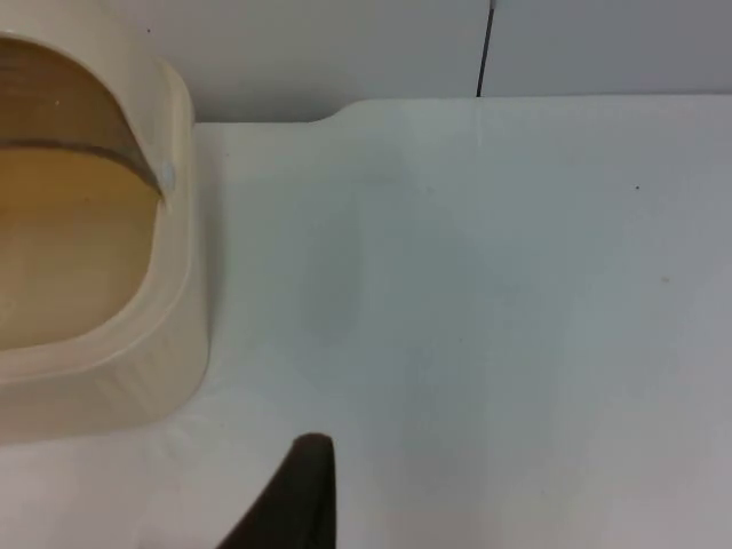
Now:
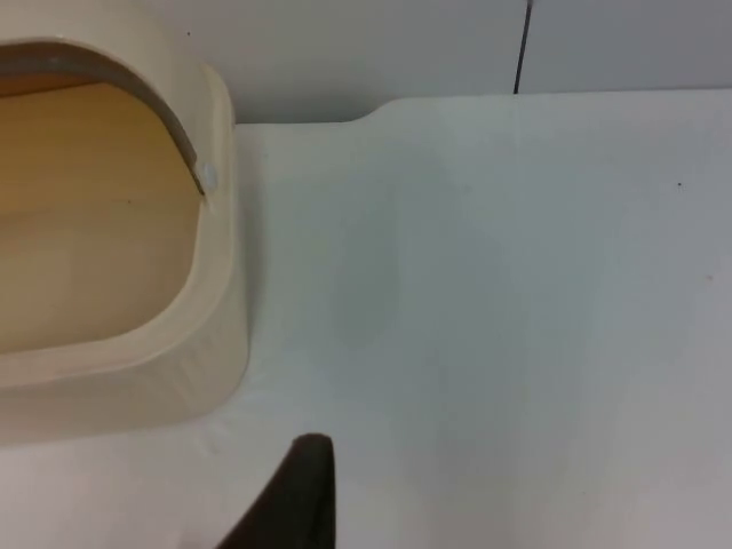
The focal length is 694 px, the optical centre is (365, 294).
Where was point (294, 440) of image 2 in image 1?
on the gripper
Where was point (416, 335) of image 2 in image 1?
[380, 336]
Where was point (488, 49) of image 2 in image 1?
[452, 51]
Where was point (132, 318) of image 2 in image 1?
[88, 320]
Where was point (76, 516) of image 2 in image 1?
[29, 523]
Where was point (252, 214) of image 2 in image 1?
[213, 214]
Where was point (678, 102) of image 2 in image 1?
[638, 106]
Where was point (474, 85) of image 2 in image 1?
[437, 86]
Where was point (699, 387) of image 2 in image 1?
[657, 386]
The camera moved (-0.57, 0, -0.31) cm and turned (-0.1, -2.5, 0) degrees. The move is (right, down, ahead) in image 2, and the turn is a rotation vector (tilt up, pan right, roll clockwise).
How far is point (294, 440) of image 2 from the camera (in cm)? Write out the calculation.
Match in image 1: it moves with the camera, so can't triangulate
Depth by eye ≈ 50.8 cm
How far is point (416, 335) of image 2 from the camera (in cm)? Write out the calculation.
Match in image 1: (380, 336)
Lens distortion: small
With the camera's turn undone = (380, 336) rotated by (0.1, 2.5, 0) degrees = (410, 335)
Disparity in x = 410 - 416 = -6 px, too small to triangulate
Depth by eye ≈ 54.5 cm
